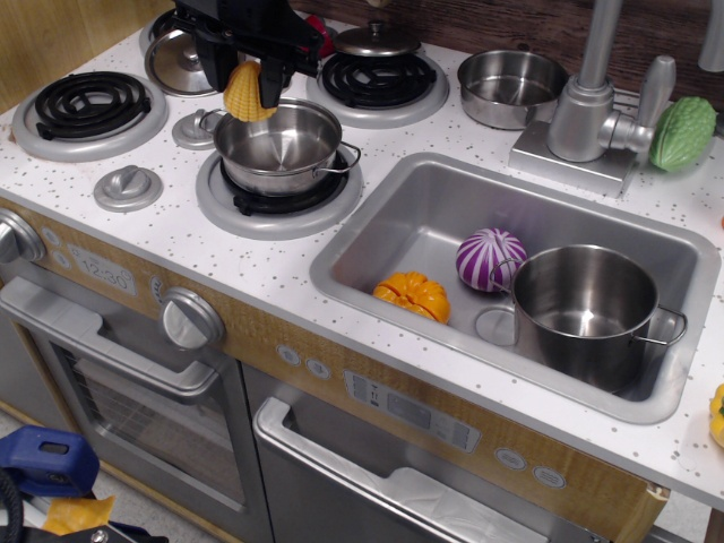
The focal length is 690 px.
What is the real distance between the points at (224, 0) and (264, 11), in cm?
2.4
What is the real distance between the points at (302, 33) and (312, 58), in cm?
1.7
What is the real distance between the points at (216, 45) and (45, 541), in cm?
30.8
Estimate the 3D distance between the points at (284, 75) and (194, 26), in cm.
6.7
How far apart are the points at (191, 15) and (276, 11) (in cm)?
5.9
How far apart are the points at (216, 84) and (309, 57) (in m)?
0.077
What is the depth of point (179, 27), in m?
0.449
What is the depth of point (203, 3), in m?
0.426
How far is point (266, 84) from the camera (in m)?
0.452
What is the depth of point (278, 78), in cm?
44.2
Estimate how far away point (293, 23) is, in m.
0.426
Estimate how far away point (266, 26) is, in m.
0.422
